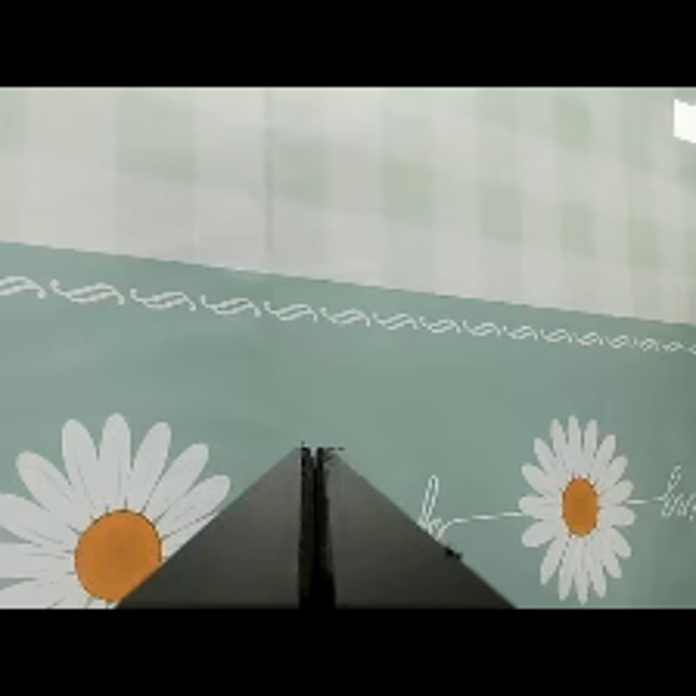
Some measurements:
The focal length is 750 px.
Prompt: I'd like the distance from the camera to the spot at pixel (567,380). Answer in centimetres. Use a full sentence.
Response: The camera is separated from the spot at pixel (567,380) by 50.1cm.

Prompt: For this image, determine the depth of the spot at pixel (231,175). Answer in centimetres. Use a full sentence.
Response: In camera coordinates, the spot at pixel (231,175) has a depth of 37.1cm.

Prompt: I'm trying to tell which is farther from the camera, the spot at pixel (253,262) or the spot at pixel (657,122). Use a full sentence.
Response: As for the spot at pixel (253,262) and the spot at pixel (657,122), the farther away is the spot at pixel (657,122).

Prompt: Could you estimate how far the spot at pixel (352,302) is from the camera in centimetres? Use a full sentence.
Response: The camera sees the spot at pixel (352,302) at a depth of 40.7cm.

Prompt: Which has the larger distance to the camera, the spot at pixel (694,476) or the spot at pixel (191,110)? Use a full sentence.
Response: As for the spot at pixel (694,476) and the spot at pixel (191,110), the farther away is the spot at pixel (694,476).

